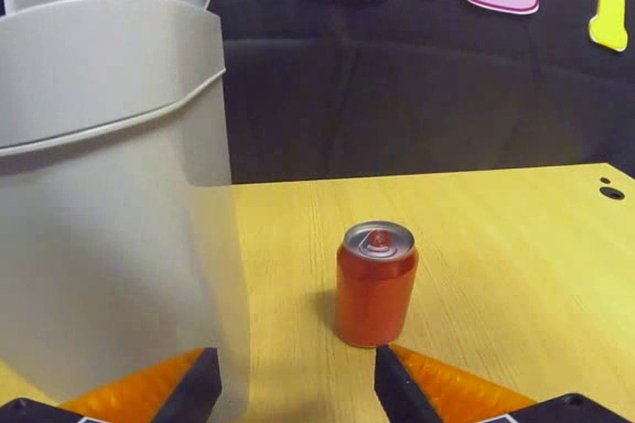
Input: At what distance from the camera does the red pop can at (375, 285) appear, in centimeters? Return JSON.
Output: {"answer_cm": 24.6}
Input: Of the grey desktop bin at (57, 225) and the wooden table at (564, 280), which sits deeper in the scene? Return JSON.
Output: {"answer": "wooden table"}
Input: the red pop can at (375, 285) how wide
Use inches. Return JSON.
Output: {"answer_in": 2.3}
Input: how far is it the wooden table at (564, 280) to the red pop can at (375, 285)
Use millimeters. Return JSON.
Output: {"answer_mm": 282}
